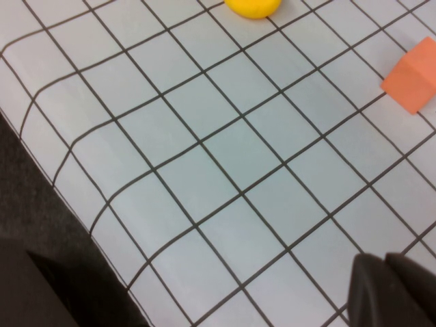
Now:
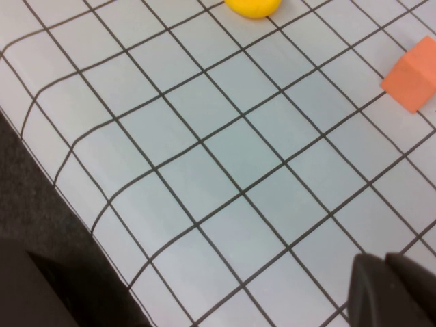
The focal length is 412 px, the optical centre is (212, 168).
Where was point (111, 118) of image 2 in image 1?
[110, 118]
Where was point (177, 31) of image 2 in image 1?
[176, 31]
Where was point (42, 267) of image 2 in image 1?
[42, 267]
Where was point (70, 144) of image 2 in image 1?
[69, 145]
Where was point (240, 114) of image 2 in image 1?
[239, 115]
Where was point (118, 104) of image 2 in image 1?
[117, 104]
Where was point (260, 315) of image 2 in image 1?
[258, 317]
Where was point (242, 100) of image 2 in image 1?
[241, 100]
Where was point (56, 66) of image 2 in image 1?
[55, 66]
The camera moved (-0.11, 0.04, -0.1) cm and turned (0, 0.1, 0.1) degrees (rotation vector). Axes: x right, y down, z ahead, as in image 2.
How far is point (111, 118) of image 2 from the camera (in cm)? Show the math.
Same point in image 1: (110, 118)
Lens distortion: small
Corrected for the turn = (110, 118) rotated by (0, -0.1, -0.1) degrees = (109, 118)
Disparity in x = 109 - 111 = -2 px, too small to triangulate
Depth by eye ≈ 30.1 cm
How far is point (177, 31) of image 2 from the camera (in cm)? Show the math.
Same point in image 1: (176, 31)
Lens distortion: small
Corrected for the turn = (176, 31) rotated by (0, -0.1, -0.1) degrees = (175, 31)
Disparity in x = 175 - 177 = -2 px, too small to triangulate
Depth by eye ≈ 34.3 cm
